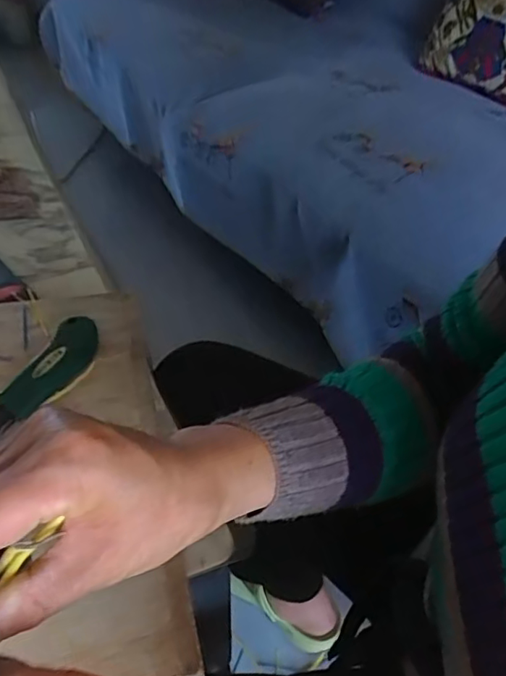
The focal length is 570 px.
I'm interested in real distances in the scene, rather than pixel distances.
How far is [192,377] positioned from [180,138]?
2.805 feet

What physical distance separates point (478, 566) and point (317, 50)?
4.460 feet

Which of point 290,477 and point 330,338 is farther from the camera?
point 330,338

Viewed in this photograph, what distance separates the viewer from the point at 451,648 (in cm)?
22.2

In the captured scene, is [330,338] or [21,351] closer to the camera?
[21,351]

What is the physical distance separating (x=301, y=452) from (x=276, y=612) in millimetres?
558

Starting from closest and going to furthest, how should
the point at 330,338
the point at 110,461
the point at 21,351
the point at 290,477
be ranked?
the point at 110,461 → the point at 290,477 → the point at 21,351 → the point at 330,338

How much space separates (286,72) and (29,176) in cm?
67.6

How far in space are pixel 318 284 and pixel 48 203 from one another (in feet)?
1.51

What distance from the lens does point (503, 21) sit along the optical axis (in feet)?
3.89

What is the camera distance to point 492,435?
24.1 cm

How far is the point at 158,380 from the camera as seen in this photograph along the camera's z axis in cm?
55.4

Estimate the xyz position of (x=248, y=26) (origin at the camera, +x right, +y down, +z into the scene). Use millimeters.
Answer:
(-4, -694, 1507)

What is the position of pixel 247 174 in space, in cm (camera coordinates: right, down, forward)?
(-0.7, -27.6, 111.6)

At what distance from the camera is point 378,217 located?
0.86 meters

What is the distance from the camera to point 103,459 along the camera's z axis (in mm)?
189

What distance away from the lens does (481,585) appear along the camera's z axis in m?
0.21

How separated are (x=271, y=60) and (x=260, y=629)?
115.6cm

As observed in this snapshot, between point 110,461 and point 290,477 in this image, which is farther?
point 290,477

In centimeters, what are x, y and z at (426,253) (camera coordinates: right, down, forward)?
(24.6, -10.7, 83.0)

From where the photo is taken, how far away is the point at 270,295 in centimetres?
118.7

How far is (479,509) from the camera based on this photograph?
231 millimetres

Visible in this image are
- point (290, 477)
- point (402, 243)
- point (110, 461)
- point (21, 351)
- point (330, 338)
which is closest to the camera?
point (110, 461)
